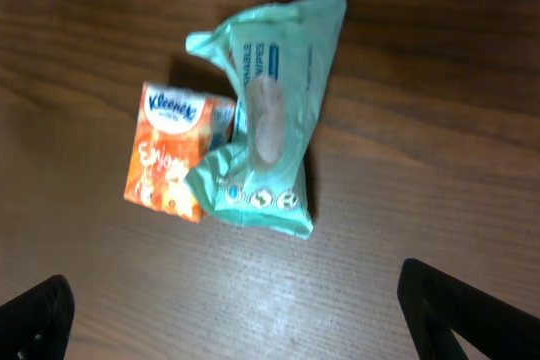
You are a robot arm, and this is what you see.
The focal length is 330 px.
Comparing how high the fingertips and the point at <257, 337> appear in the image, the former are higher.
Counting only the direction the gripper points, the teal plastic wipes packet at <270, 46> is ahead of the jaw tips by 10 centimeters.
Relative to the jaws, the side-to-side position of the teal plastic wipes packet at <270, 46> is 2 centimeters right.
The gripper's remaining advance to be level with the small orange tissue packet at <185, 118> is 10 centimeters.
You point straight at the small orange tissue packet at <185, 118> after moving 2 centimeters left and 3 centimeters up.
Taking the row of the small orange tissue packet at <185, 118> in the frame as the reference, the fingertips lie below it.
